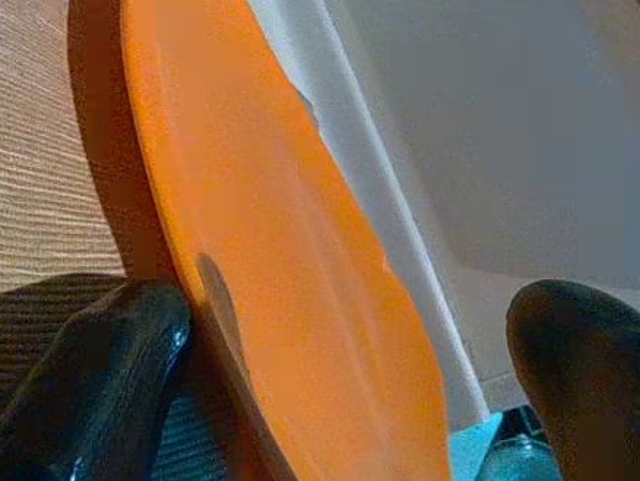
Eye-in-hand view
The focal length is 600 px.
Relative to the camera, is the spot at (105, 278) nearer than the spot at (592, 350)? (Y/N)
N

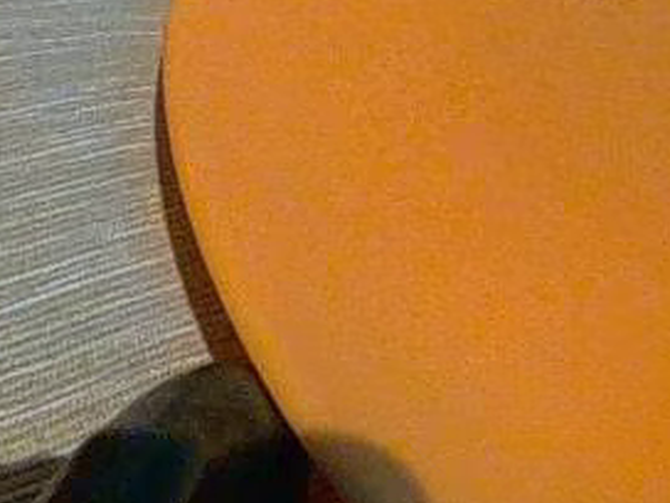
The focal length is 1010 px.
Relative to the camera, is the spot at (274, 351) nearer than the spot at (250, 62)? (Y/N)
Y

